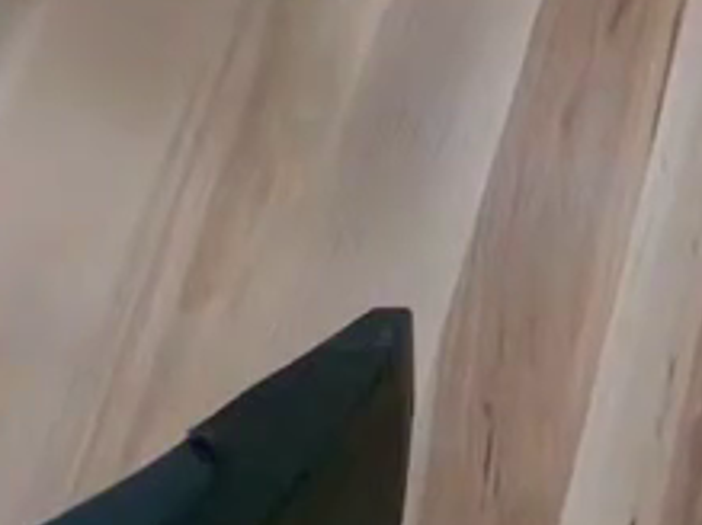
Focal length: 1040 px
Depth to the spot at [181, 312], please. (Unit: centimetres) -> 29.2 cm.
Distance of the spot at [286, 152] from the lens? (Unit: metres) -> 0.302 m.
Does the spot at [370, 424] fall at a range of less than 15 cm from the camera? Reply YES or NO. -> YES.
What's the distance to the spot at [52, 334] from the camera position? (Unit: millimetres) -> 292 mm.
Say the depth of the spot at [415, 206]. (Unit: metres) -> 0.297 m.
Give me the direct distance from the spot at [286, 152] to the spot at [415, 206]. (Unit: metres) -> 0.040 m.
